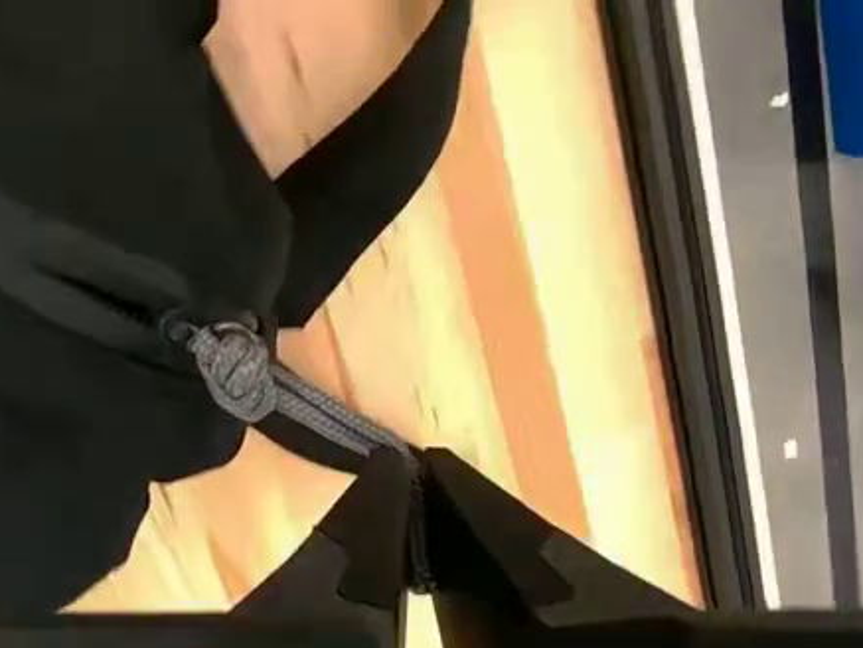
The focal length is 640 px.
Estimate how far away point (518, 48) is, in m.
0.256
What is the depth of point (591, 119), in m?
0.268
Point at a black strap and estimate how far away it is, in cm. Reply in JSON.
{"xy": [348, 188], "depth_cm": 24.6}
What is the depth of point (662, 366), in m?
0.296
